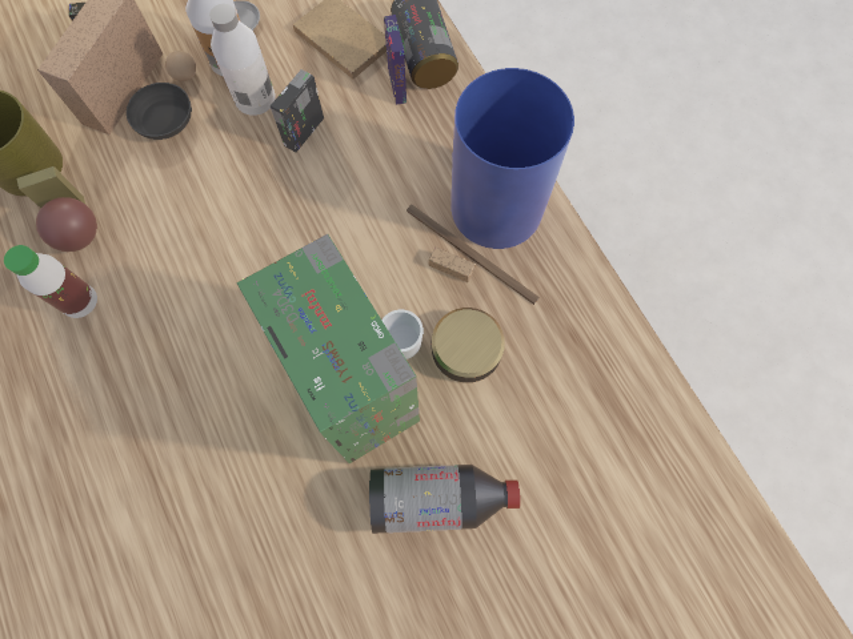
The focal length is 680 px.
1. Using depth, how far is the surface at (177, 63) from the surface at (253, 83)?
about 12.5cm
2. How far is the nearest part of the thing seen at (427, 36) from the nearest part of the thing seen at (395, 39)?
about 0.8cm
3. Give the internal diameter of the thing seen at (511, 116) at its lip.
about 11.9cm
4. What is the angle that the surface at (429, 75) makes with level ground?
about 90 degrees
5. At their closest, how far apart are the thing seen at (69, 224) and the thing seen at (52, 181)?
about 0.7cm
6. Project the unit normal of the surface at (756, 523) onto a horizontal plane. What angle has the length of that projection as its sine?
about 0 degrees
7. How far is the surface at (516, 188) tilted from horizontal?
about 90 degrees
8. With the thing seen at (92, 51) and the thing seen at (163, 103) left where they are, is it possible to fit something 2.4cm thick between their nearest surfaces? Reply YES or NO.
NO
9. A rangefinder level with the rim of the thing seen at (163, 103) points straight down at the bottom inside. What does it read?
about 2.1cm
